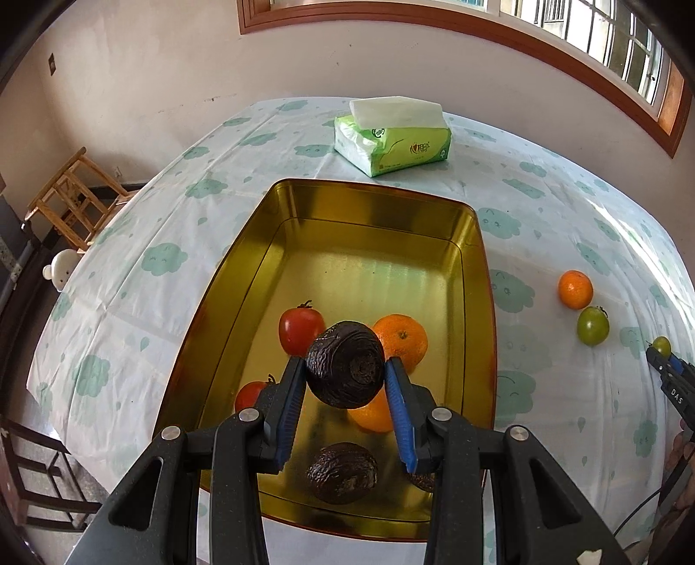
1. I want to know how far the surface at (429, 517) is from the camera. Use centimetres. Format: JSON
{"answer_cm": 11.9}
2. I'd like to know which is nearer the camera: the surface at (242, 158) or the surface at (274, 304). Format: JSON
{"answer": "surface at (274, 304)"}
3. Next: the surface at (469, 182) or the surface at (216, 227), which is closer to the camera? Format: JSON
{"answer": "surface at (216, 227)"}
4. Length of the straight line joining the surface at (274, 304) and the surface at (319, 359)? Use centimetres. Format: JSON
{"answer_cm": 10.6}
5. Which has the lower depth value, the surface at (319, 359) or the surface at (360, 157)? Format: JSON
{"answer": "surface at (319, 359)"}
